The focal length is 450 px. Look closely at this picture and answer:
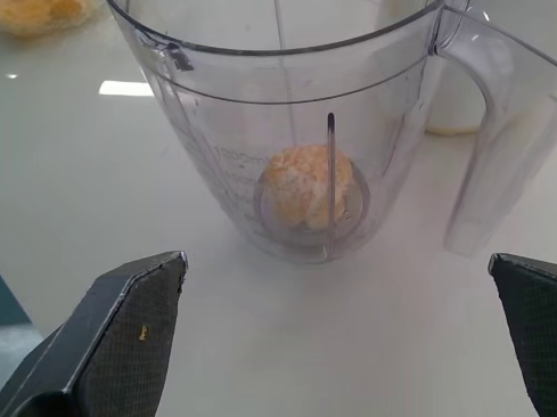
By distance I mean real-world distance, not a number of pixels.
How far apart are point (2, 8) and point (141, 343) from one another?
0.44 m

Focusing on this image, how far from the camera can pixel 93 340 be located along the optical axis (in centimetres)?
6.2

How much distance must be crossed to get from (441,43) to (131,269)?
0.12m

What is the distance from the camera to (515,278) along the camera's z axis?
8.7 cm

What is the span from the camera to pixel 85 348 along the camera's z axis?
2.40 inches

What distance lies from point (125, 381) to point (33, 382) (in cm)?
1.4

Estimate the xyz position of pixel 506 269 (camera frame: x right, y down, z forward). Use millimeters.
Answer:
(48, 13, 91)

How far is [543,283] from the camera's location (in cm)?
7.7

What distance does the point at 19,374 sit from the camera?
0.06 metres

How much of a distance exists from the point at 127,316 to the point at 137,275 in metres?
0.01

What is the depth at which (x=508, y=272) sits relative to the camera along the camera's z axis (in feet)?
0.30

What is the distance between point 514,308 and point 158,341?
70mm

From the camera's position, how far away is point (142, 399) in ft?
0.24

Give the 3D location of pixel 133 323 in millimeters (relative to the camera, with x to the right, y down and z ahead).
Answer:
(-23, 18, 72)

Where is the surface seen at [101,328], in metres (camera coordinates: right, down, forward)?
(-0.025, 0.017, 0.064)

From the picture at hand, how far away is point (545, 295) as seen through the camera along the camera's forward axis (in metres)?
0.08

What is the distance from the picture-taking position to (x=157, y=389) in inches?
3.19
